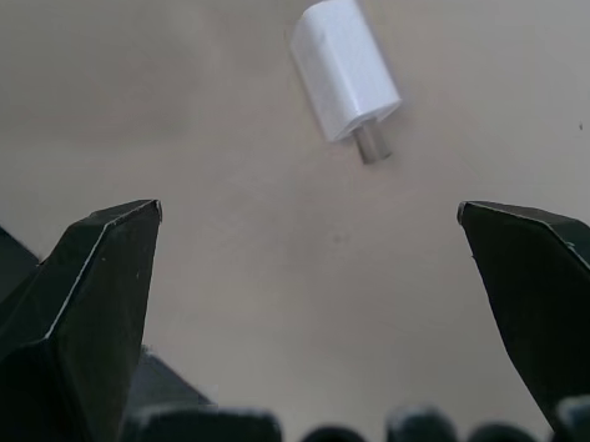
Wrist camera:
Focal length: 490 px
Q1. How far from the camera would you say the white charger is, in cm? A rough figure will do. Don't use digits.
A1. Eighteen centimetres

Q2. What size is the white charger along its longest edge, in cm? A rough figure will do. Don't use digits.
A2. Six centimetres

